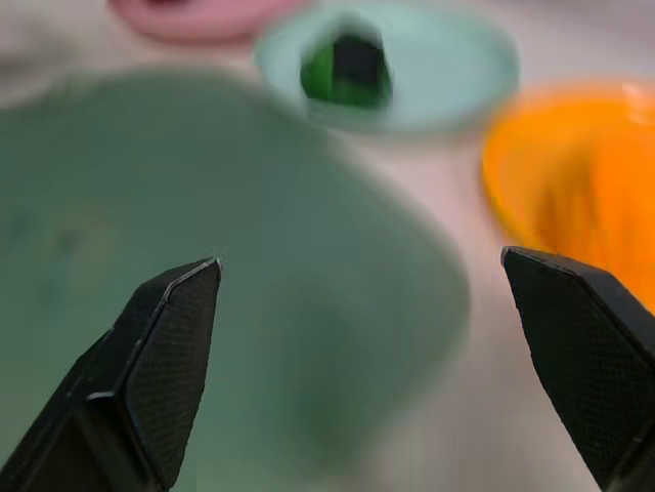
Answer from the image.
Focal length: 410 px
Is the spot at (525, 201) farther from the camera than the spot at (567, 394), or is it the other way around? the spot at (525, 201)
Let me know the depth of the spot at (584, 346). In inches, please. 2.8 inches
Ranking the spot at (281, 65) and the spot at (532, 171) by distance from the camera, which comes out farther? the spot at (281, 65)
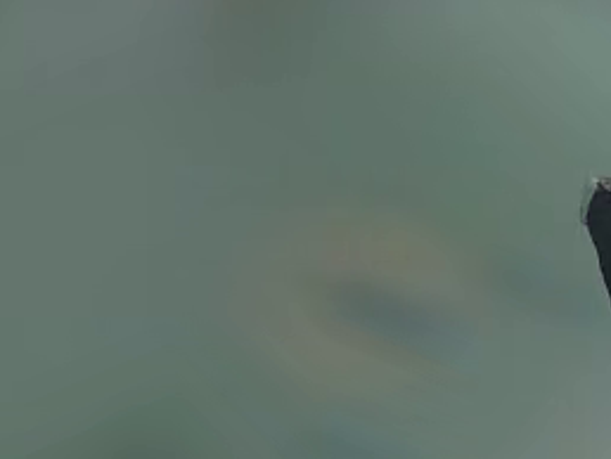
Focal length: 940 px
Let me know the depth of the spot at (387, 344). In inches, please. 7.1 inches
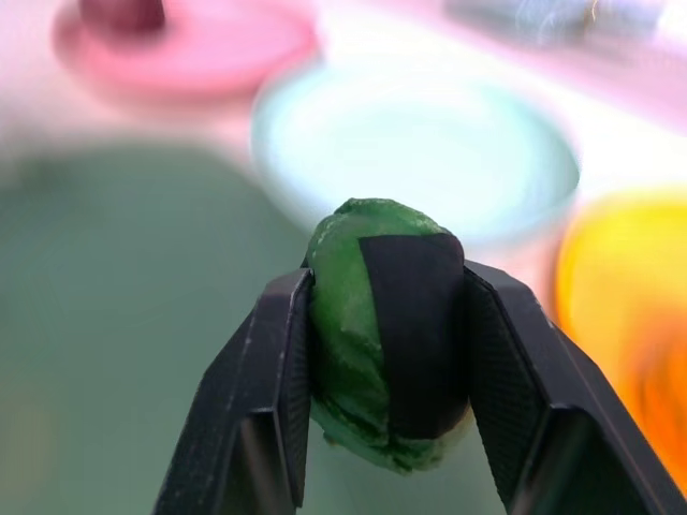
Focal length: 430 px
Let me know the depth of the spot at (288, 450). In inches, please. 2.4 inches
